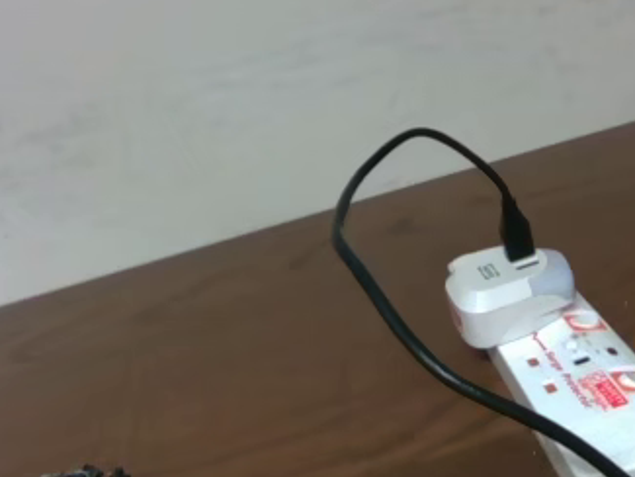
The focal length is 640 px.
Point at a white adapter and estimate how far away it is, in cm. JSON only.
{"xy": [507, 296], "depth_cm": 33.7}
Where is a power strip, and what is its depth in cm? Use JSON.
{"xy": [577, 376], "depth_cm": 31.5}
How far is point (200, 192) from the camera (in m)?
0.58
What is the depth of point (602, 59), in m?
0.60
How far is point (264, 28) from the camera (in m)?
0.53
